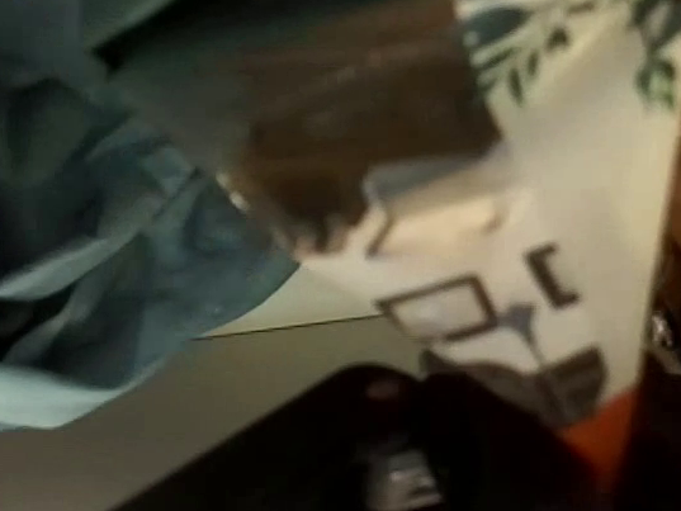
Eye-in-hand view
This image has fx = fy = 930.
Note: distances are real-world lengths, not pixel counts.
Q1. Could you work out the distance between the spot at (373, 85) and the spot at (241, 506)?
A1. roughly 4.9 centimetres

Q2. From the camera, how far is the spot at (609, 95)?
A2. roughly 7.4 centimetres

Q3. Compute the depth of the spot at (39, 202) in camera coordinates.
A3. roughly 19.3 centimetres

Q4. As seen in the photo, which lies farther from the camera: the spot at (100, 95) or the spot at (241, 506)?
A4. the spot at (100, 95)

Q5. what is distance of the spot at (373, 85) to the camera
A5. roughly 7.3 centimetres

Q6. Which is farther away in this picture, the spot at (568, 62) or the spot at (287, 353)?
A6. the spot at (287, 353)

